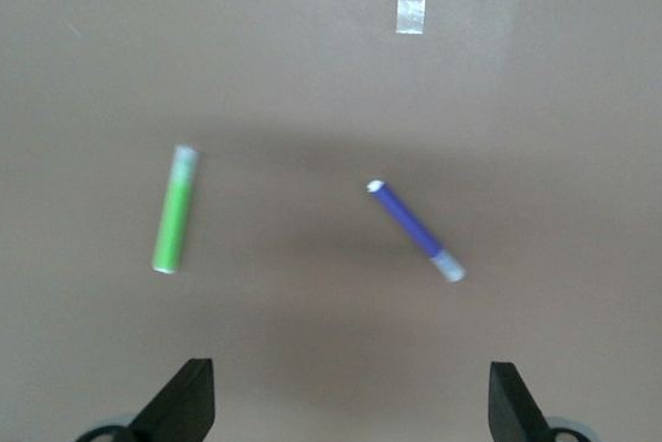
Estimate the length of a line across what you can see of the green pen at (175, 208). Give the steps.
True span ≈ 13.0 cm
Edges: (163, 271), (188, 147)
Span in the image = √((188 − 163)² + (271 − 147)²) = 126 px
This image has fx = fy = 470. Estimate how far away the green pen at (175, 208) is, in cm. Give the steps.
Depth = focal length × true span / span in the image = 470 × 13.0 / 126 = 48.5 cm
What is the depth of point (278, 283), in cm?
48.1
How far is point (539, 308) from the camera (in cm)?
48.8
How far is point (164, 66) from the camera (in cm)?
42.5
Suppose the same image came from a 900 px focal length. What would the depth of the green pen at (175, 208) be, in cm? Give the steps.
Depth = focal length × true span / span in the image = 900 × 13.0 / 126 = 92.9 cm
